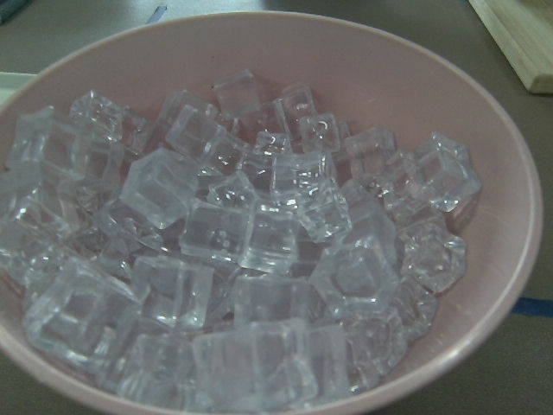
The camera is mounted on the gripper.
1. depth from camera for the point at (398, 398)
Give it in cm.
Approximately 9.3 centimeters.
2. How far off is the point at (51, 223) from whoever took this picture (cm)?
Approximately 14.7 centimeters.
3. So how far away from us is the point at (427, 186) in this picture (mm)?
Approximately 172 millimeters.
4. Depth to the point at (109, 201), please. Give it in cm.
Approximately 17.5 centimeters.
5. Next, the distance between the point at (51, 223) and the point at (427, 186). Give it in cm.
Approximately 15.0 centimeters.
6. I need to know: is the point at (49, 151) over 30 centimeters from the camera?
No.
